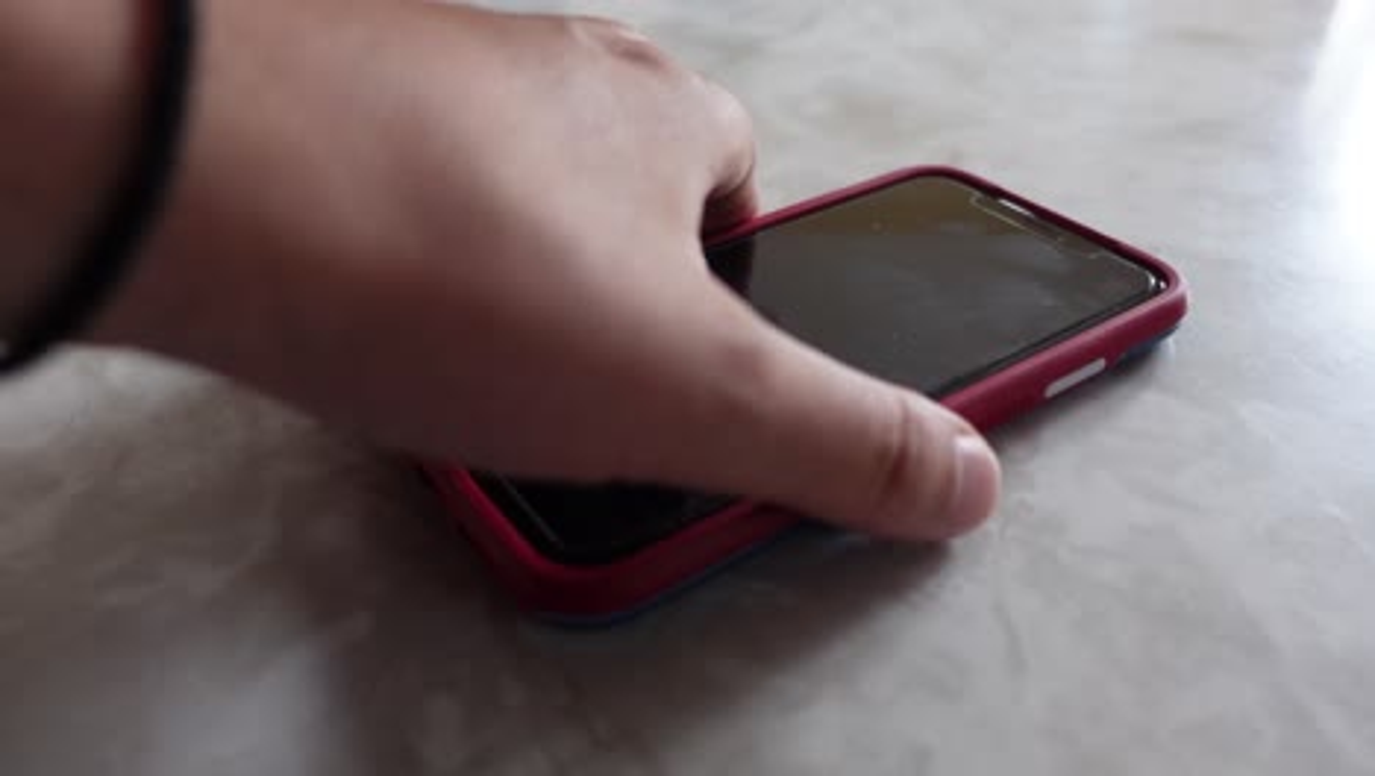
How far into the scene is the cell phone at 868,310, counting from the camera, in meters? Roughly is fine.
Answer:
Estimated at 0.28m.
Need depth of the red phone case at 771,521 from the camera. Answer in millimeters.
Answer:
Approximately 233mm.
